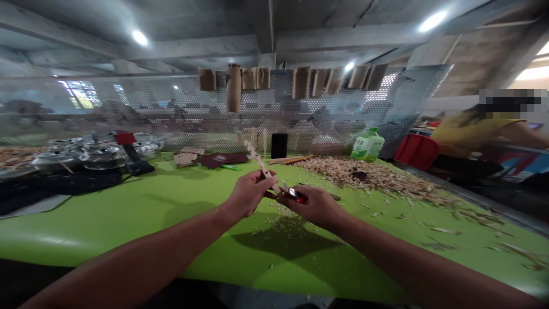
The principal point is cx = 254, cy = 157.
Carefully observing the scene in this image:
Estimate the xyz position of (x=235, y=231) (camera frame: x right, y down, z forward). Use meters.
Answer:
(-0.041, 0.211, 0.293)

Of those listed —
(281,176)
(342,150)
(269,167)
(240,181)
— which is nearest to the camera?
(240,181)

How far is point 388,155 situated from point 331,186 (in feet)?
1.77

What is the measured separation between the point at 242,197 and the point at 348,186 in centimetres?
39.6

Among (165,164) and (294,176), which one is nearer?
(294,176)

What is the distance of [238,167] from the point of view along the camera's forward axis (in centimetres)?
60.2

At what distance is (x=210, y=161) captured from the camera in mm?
660

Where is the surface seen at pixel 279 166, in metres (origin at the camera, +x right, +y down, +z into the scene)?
(0.113, 0.061, 0.617)

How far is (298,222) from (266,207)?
0.09 m

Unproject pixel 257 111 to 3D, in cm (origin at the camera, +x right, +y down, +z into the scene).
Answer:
(11.4, -234.5, 532.4)

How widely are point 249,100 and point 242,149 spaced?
5639 millimetres

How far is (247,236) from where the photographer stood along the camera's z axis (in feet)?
0.91

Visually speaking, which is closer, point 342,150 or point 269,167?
point 269,167

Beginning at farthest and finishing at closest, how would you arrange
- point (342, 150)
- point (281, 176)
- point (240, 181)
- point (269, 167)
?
point (342, 150) > point (269, 167) > point (281, 176) > point (240, 181)

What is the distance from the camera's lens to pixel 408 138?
126.0cm

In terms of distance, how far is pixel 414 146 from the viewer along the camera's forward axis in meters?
1.21

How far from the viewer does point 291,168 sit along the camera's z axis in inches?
23.62

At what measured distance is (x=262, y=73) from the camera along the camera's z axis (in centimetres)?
55.0

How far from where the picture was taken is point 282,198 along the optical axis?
28.0 cm

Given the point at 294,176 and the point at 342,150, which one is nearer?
the point at 294,176

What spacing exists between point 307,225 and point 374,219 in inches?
6.60

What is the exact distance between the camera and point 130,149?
523 mm

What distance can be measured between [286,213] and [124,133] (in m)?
0.64
